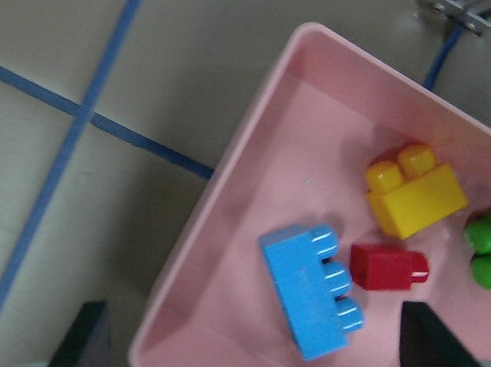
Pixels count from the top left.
<question>Along the gripper's forward direction, how far do the fingertips have left to the red block?
[a] 10.4 centimetres
[b] 20.4 centimetres</question>
<answer>b</answer>
<question>teleop check: sideways distance from claw to the red block?
[a] 11.0 centimetres to the left
[b] 11.0 centimetres to the right</question>
<answer>b</answer>
